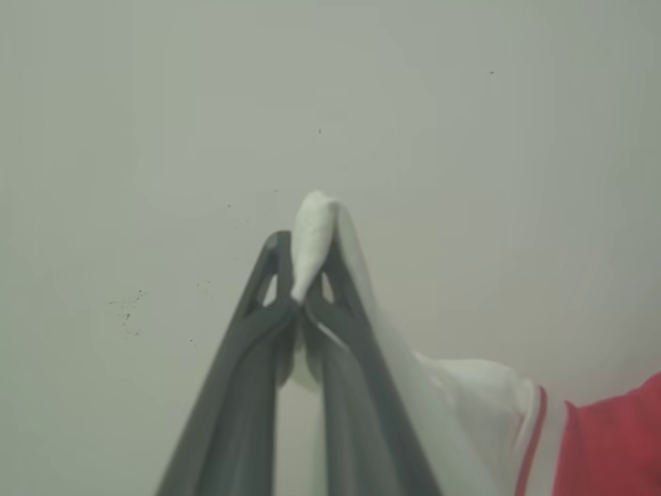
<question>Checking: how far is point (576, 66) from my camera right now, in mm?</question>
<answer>Approximately 375 millimetres.</answer>
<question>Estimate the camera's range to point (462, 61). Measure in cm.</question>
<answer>Approximately 36.5 centimetres.</answer>
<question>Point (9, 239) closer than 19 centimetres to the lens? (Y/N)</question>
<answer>N</answer>
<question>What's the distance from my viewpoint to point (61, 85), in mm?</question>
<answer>It's about 324 millimetres away.</answer>
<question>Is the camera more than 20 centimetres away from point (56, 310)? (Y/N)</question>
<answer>Y</answer>
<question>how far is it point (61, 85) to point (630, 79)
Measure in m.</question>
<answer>Roughly 0.455 metres.</answer>
